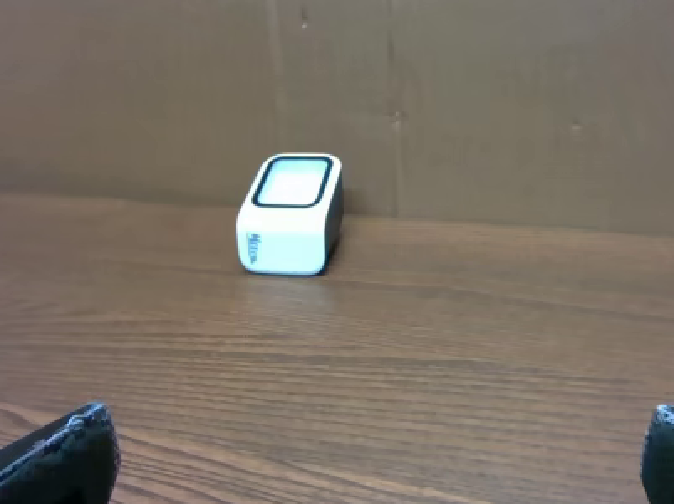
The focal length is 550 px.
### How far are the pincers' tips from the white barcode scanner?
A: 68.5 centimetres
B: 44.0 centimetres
B

